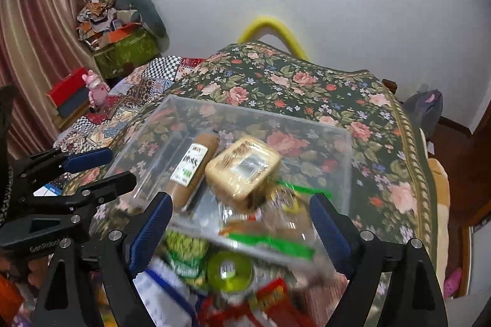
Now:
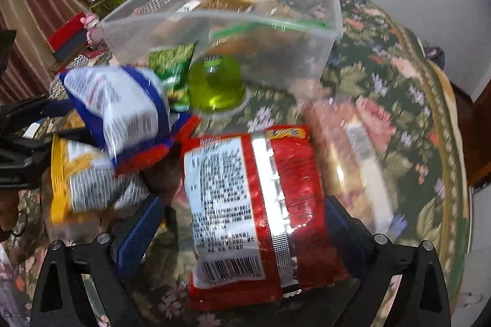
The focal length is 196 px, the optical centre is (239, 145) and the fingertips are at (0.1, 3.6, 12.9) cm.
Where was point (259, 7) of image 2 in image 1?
[267, 214]
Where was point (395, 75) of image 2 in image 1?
[390, 215]
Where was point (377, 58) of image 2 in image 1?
[377, 200]
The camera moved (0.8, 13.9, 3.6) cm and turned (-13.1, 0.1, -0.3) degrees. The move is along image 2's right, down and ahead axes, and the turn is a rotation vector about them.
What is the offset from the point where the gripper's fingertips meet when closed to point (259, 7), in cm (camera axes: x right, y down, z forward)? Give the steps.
In image 1: (267, 214)
Lens distortion: too large to triangulate
Estimated depth ≈ 13.8 cm
Right of the camera ≈ 1.7 cm
Down from the camera ≈ -12.0 cm
Offset = (right, down, depth) − fingertips = (1.7, -12.0, 13.8) − (0.1, 3.6, 12.9) = (1.6, -15.6, 0.9) cm
Would the fingertips close on that exact spot? no
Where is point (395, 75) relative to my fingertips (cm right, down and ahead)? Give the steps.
In image 1: (390, 215)
Lens distortion: too large to triangulate
Estimated depth ≈ 17.3 cm
Right of the camera ≈ 19.3 cm
Down from the camera ≈ -8.7 cm
Offset = (right, down, depth) − fingertips = (19.3, -8.7, 17.3) − (0.1, 3.6, 12.9) = (19.2, -12.3, 4.4) cm
Would the fingertips close on that exact spot? no
